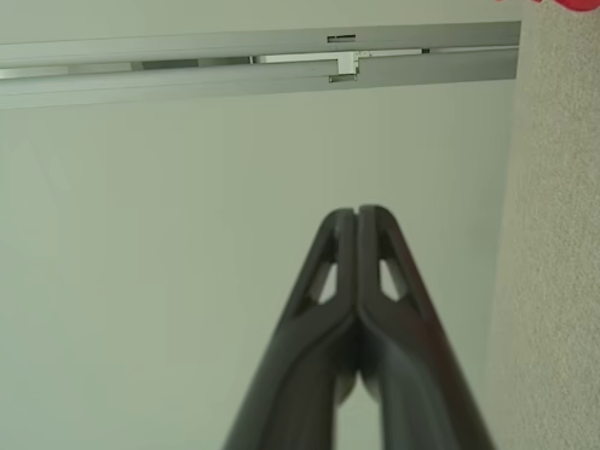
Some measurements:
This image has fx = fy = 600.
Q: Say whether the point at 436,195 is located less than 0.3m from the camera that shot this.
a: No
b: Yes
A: a
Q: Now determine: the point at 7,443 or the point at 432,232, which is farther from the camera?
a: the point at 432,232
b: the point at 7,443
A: b
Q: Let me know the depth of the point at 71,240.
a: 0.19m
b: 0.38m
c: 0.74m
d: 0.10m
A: c
